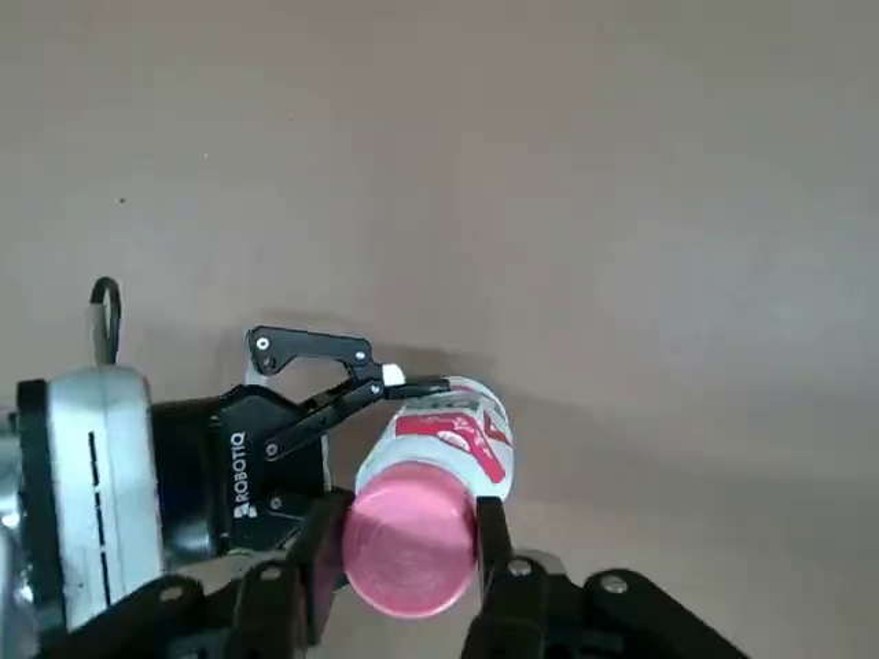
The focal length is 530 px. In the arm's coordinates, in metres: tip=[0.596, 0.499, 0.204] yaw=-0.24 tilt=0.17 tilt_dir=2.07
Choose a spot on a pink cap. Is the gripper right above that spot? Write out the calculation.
Pink cap: pixel (408, 540)
Spot straight below the gripper: (412, 518)
Error right in the image ≈ 0.003 m
Error up in the image ≈ 0.001 m
Image right, in the arm's axes = (cos(yaw), sin(yaw)) = (cos(-0.24), sin(-0.24)) = (0.971, -0.238)
Image up, in the arm's axes = (-sin(yaw), cos(yaw)) = (0.238, 0.971)
Move = error right × image right + error up × image up = 0.003 × (0.971, -0.238) + 0.001 × (0.238, 0.971) = (0.003, 0.000) m
Target = tip + move = (0.596, 0.499) + (0.003, 0.000) = (0.599, 0.499) m
Length of the move = √(0.003² + 0.000²) = 0.003 m
Lined up (within 0.02 m)? 0.003 < 0.02, so yes
